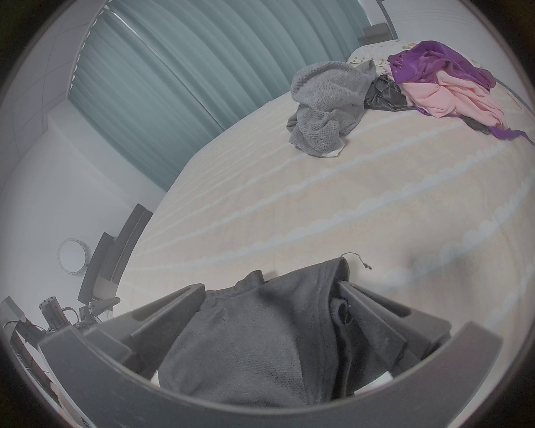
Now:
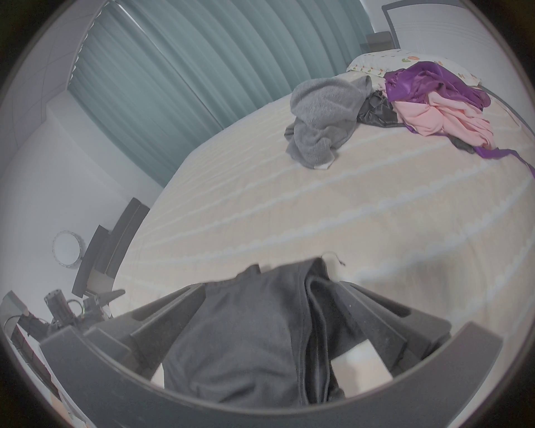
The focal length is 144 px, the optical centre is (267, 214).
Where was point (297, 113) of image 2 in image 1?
[299, 98]
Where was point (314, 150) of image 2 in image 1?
[321, 133]
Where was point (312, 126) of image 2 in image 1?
[317, 108]
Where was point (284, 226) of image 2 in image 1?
[291, 222]
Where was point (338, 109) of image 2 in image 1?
[344, 92]
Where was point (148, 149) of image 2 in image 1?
[151, 154]
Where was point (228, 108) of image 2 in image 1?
[229, 110]
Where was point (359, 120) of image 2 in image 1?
[366, 106]
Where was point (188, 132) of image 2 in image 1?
[190, 136]
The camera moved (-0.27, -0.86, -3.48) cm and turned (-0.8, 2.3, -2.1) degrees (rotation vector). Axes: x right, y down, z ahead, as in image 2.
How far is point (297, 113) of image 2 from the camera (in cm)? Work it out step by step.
In image 1: (299, 98)
Lens distortion: too large to triangulate
Depth ≈ 24.8 cm
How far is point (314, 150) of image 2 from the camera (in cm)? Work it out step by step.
In image 1: (321, 133)
Lens distortion: too large to triangulate
Depth ≈ 21.9 cm
